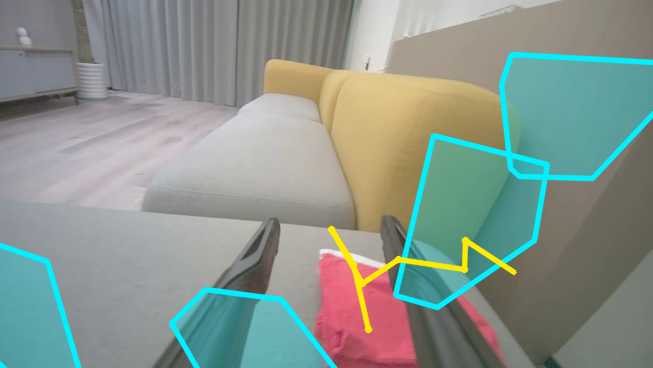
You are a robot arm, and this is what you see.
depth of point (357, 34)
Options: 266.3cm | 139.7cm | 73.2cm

266.3cm

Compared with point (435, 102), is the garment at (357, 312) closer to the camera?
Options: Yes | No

Yes

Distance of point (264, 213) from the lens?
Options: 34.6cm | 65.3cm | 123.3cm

65.3cm

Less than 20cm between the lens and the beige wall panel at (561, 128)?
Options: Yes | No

No

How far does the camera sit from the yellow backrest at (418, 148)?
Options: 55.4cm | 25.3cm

55.4cm

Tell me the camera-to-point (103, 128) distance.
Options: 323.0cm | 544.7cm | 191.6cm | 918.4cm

191.6cm

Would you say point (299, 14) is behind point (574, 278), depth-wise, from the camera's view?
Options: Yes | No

Yes

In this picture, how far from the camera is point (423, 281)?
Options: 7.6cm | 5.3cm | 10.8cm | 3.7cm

7.6cm

